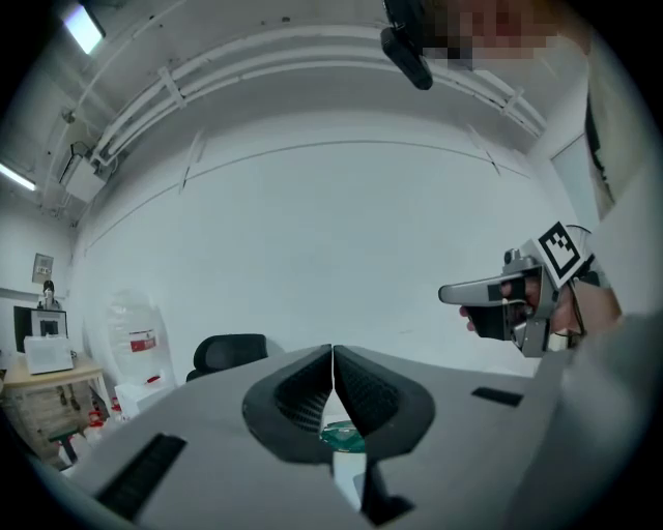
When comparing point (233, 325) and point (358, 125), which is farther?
point (358, 125)

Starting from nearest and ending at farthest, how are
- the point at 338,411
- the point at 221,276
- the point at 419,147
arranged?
1. the point at 338,411
2. the point at 221,276
3. the point at 419,147

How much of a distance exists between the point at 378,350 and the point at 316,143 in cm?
117.3

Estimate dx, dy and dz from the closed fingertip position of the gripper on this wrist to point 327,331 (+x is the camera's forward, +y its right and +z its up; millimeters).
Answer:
(519, -27, -225)

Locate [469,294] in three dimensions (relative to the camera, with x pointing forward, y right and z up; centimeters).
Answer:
(14.9, 16.3, -3.4)

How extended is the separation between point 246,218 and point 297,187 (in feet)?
1.021

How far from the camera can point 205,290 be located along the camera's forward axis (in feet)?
2.165

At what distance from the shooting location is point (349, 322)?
63.6cm

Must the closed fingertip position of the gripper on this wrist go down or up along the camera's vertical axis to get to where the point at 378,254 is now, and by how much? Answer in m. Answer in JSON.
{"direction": "up", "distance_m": 0.106}

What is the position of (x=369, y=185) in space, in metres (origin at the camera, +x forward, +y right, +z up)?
(0.751, 0.191, 0.417)

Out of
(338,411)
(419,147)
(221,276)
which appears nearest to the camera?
(338,411)

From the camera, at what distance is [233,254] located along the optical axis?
69.3 centimetres

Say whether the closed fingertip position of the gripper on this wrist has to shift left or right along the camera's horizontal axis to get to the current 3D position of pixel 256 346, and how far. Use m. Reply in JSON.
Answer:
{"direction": "left", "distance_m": 0.311}

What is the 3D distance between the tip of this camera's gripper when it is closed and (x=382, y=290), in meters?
0.590

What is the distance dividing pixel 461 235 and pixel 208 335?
4.642 feet

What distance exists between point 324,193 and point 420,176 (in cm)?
56.8

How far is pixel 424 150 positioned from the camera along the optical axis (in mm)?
809

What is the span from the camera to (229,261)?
27.02 inches

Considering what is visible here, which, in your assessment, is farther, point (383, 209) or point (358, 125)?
point (358, 125)

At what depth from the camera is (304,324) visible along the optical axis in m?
0.635

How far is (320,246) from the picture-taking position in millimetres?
695

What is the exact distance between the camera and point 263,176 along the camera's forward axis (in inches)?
30.36

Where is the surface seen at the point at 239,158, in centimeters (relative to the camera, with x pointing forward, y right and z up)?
(80.5, -59.6, 69.0)

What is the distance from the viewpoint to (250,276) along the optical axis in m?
0.672

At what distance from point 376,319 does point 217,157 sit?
1.415 meters

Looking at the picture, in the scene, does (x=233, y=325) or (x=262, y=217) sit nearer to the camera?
(x=233, y=325)

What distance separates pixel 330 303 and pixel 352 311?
97 millimetres
